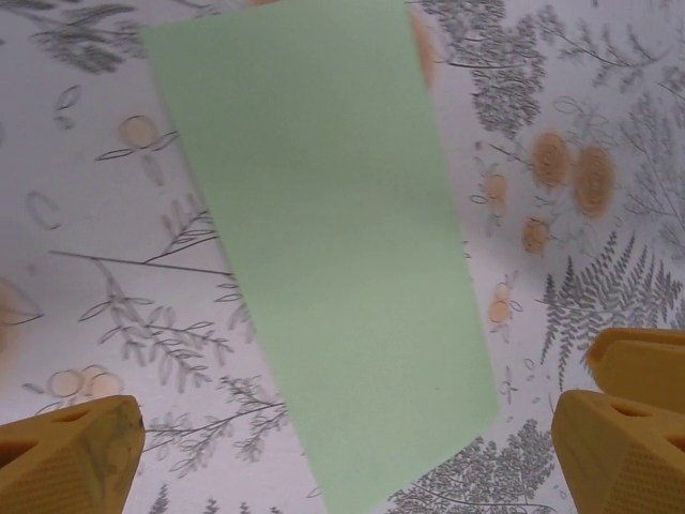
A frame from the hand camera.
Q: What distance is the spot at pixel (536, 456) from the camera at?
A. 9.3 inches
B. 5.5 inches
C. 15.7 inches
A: A. 9.3 inches
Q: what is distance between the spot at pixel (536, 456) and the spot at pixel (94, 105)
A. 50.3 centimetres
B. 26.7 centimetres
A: B. 26.7 centimetres
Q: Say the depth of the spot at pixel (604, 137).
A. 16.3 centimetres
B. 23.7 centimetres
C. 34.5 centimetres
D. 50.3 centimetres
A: B. 23.7 centimetres
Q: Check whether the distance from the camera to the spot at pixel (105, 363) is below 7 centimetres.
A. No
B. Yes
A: A. No
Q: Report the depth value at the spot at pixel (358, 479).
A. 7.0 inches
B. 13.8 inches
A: A. 7.0 inches
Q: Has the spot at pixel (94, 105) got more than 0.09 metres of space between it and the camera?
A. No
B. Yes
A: B. Yes
